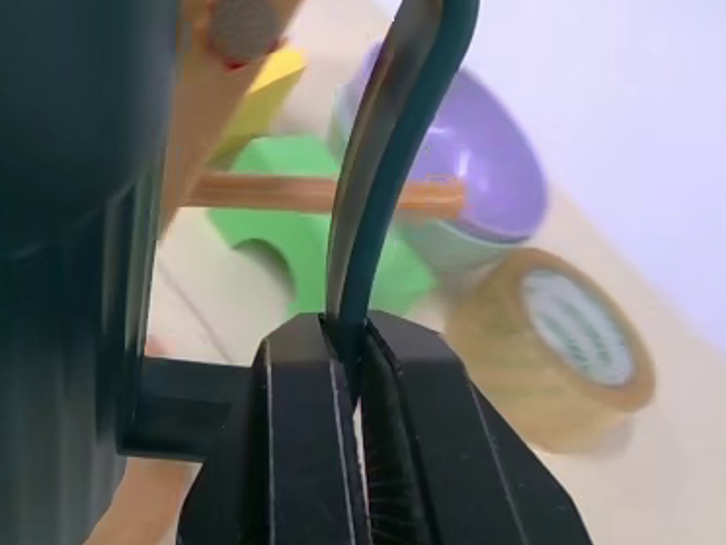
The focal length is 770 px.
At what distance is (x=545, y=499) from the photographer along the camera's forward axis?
6.6cm

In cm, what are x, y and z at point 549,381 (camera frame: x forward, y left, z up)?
(36.6, -8.4, -5.0)

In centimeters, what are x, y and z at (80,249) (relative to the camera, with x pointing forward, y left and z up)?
(6.8, 2.6, 0.2)

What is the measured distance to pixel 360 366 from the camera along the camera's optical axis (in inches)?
3.47

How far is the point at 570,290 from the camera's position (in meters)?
0.422

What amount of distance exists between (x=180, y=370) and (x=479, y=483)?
54 mm

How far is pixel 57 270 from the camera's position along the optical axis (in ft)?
0.220

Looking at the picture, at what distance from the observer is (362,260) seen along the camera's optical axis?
88 mm

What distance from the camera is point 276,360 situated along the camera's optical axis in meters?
0.078

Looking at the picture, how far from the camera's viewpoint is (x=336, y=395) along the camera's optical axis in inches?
2.91

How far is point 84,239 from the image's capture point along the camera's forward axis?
0.068 metres

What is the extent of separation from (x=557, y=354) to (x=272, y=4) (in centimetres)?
25.4

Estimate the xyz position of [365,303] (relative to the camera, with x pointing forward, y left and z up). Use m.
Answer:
(0.091, 0.000, -0.004)

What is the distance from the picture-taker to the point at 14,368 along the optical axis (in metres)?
0.069
